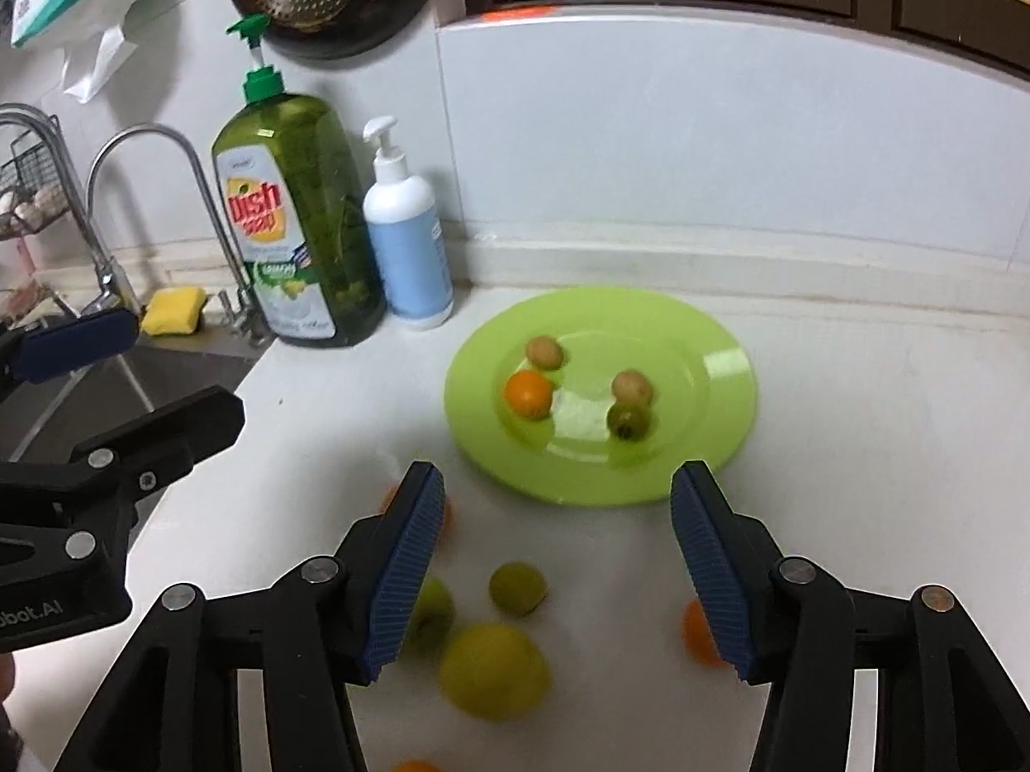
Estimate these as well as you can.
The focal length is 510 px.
true width of the lime green plate	0.219m
the small greenish fruit near x=519, y=588 compared to the lime green plate, nearer	the small greenish fruit
distance from camera to the green dish soap bottle	0.338m
